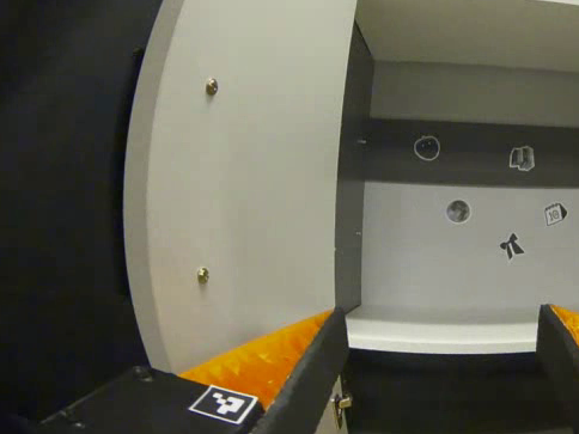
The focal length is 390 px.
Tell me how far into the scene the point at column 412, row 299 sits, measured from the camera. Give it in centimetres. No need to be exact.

Around 61 centimetres.

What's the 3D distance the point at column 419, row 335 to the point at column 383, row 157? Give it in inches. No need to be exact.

Straight line: 13 inches.

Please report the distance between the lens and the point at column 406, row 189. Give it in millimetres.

Close to 587 millimetres.

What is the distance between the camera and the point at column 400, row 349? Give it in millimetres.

The depth is 365 millimetres.

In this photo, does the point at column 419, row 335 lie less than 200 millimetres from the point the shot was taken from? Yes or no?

No

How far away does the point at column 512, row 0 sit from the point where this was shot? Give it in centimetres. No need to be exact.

The depth is 28 centimetres.

